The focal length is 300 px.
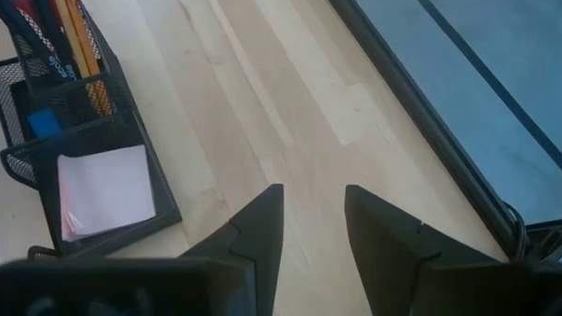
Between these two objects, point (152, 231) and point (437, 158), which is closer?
point (152, 231)

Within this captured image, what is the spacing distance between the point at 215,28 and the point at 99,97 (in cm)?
17.5

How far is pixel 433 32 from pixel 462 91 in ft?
1.17

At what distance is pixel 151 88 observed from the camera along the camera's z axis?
12.89 inches

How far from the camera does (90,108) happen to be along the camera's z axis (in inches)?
9.91

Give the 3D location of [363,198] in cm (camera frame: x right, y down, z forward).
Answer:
(2.5, 1.2, 9.2)

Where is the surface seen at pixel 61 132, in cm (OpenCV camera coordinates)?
(-18.4, -2.1, 25.6)

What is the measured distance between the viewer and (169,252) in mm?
270

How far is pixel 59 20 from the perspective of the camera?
0.24 m

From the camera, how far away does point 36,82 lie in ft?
0.76

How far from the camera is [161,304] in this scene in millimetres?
37

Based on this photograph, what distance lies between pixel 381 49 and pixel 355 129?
108mm

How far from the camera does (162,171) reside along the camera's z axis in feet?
0.96

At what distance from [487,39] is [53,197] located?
1911 mm

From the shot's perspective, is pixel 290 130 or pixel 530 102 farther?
pixel 530 102

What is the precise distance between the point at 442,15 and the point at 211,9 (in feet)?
5.29

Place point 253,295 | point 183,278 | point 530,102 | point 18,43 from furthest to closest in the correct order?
point 530,102 → point 18,43 → point 253,295 → point 183,278

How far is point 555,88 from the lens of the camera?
4.840 ft

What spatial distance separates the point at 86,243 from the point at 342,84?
300 mm

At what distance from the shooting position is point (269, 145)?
31.8 centimetres

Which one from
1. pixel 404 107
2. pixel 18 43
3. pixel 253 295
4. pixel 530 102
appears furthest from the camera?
pixel 530 102

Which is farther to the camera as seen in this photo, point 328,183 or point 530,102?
point 530,102

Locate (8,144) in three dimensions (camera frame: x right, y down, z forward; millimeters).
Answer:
(-227, -12, 256)
